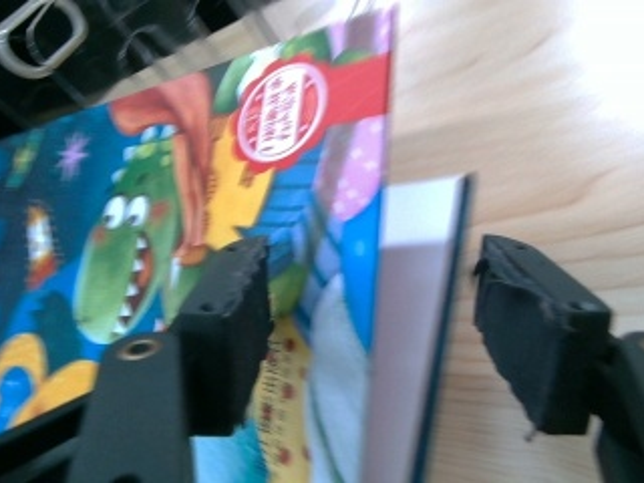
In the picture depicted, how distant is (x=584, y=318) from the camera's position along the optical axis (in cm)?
6.5

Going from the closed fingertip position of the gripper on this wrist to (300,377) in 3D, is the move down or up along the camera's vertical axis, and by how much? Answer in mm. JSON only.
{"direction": "down", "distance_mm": 32}

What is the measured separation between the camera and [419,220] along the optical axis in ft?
0.586

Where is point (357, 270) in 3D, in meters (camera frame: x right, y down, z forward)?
(0.009, 0.007, 0.107)

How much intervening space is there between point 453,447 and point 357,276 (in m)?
0.059

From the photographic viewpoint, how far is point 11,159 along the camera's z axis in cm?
22.4

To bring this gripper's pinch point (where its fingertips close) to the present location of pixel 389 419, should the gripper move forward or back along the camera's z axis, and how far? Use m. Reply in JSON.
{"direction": "forward", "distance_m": 0.024}

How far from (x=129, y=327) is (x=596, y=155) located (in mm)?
175

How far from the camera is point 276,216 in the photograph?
132mm

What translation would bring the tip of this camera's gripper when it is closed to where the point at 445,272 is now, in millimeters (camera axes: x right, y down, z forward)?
(32, 5, 45)

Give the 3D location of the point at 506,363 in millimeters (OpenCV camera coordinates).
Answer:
(36, 24, 84)

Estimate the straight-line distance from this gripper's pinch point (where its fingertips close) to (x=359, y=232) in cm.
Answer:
0.9

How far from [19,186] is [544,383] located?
0.237 m

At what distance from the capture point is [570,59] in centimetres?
19.1

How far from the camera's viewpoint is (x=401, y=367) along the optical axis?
5.67 inches

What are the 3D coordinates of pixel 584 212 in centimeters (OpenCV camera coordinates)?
(8.8, -1.0, 14.3)

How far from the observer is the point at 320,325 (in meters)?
0.111

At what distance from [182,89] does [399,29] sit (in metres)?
0.175

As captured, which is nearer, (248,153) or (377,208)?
(377,208)

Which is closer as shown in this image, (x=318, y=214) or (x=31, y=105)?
(x=318, y=214)

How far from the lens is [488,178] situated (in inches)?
6.87

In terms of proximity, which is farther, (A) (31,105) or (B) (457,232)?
(A) (31,105)

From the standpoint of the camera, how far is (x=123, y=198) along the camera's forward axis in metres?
0.181

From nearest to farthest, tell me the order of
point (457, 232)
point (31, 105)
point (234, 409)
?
point (234, 409), point (457, 232), point (31, 105)

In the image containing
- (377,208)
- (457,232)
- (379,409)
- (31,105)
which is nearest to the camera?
(377,208)

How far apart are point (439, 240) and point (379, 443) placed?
3.00 inches
